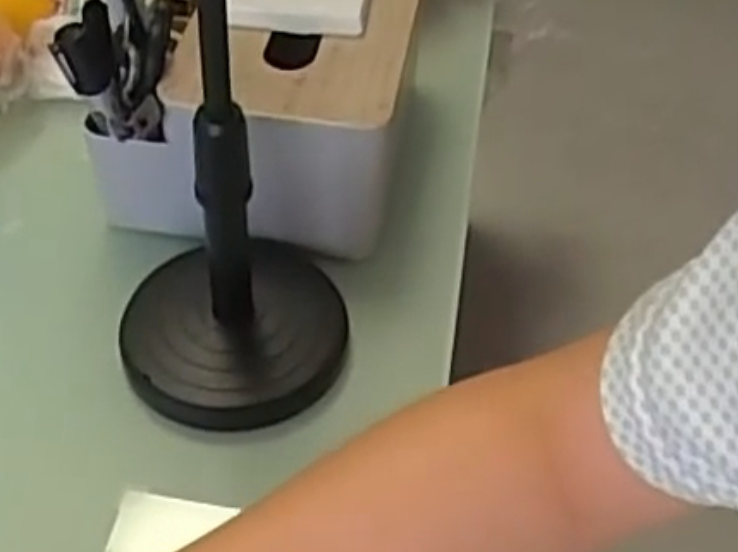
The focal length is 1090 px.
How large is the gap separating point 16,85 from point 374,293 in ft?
0.842

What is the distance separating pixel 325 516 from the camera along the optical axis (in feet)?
1.138

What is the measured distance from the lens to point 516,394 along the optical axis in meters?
0.385

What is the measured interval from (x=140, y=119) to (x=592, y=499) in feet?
0.962

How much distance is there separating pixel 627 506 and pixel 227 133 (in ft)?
0.686

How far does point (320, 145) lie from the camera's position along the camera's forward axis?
1.764ft

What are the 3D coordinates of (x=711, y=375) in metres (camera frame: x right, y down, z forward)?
(0.095, 0.027, 0.315)

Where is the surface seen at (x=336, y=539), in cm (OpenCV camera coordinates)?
(-1.0, 8.1, 34.6)

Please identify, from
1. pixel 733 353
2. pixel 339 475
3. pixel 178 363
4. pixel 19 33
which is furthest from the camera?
pixel 19 33

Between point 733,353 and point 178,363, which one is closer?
point 733,353

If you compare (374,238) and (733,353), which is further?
(374,238)

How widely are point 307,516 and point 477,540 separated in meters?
0.056

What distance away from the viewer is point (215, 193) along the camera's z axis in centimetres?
47.1

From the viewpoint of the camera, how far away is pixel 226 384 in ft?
1.683

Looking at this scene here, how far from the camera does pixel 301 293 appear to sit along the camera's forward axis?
55.5 cm

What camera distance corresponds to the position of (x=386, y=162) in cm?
56.5

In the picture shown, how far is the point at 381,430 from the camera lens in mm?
379

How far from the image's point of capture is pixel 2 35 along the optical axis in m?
0.653

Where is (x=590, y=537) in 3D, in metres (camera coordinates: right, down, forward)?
(0.074, 0.087, 0.382)

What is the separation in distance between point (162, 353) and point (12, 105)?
226 millimetres

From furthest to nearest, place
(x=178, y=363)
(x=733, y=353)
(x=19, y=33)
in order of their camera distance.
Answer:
(x=19, y=33) > (x=178, y=363) > (x=733, y=353)

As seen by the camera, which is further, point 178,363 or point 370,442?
point 178,363

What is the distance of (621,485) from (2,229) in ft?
1.442
